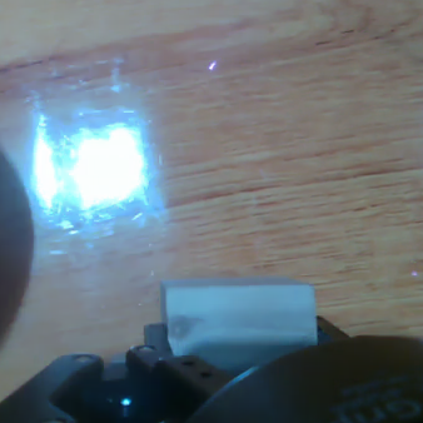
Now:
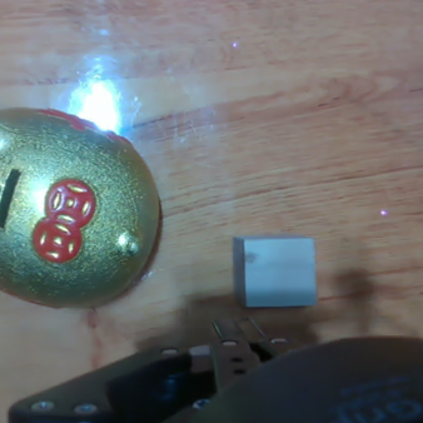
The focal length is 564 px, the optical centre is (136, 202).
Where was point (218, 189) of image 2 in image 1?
[137, 189]
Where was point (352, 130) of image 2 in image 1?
[378, 88]
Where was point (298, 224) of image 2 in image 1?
[283, 256]
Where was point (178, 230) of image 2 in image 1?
[62, 264]
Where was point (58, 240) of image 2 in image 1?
out of view
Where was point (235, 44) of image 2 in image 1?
out of view
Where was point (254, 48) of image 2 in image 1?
out of view
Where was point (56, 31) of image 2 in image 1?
out of view
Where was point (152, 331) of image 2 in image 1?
out of view
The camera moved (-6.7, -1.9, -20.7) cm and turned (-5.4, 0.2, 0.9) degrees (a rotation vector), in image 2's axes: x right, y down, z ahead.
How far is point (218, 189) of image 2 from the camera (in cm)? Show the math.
In image 1: (137, 189)
Lens distortion: small
With the camera's turn undone = (137, 189) rotated by (5.4, -0.2, -0.9) degrees = (134, 136)
Parallax in x = 134 - 218 = -84 px
Pixels from centre = 134 - 136 = -2 px
Depth = (focal length * move right - pixels from centre * move ahead) / parallax = (564 * (-6.7) - (-2) * (-20.7)) / (-84) = (-3778.8 - 41.4) / (-84) = -3820.2 / (-84) = 45.5 cm
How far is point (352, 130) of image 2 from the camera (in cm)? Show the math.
In image 1: (378, 88)
Lens distortion: small
With the camera's turn undone = (378, 88) rotated by (5.4, -0.2, -0.9) degrees = (379, 28)
Parallax in y = 28 - 130 = -102 px
Pixels from centre = 28 - 202 = -174 px
Depth = (focal length * move down - pixels from centre * move ahead) / parallax = (564 * (-1.9) - (-174) * (-20.7)) / (-102) = (-1071.6 - 3601.8) / (-102) = -4673.4 / (-102) = 45.8 cm
